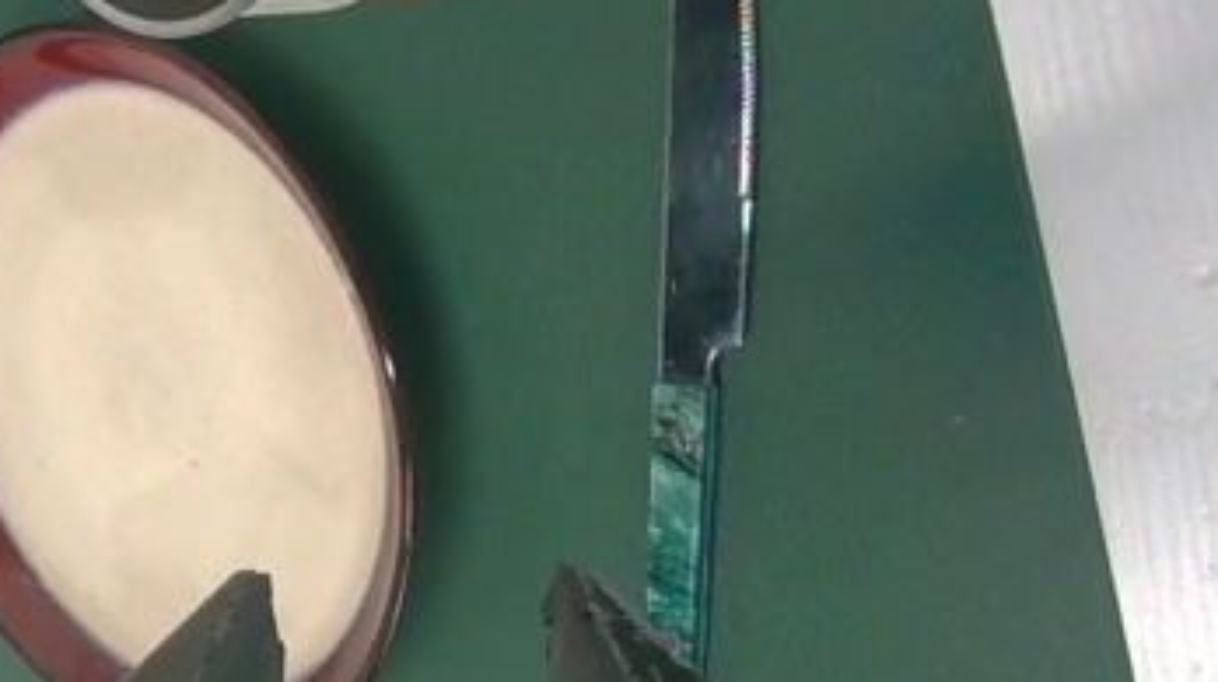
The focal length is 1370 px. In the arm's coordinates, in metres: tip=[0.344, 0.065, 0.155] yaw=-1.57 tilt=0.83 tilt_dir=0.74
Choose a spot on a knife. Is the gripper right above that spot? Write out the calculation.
Knife: pixel (715, 5)
Going straight down, the gripper lands at: (870, 346)
Error right in the image ~ -0.035 m
Error up in the image ~ 0.062 m
Image right, in the arm's axes = (cos(yaw), sin(yaw)) = (cos(-1.57), sin(-1.57)) = (0.001, -1.000)
Image up, in the arm's axes = (-sin(yaw), cos(yaw)) = (1.000, 0.001)
Move = error right * image right + error up * image up = -0.035 * (0.001, -1.000) + 0.062 * (1.000, 0.001) = (0.062, 0.035) m
Target = tip + move = (0.344, 0.065) + (0.062, 0.035) = (0.406, 0.100) m
Length of the move = sqrt(0.062**2 + 0.035**2) = 0.071 m
Lined up (within 0.02 m)? 0.071 >= 0.02, so no
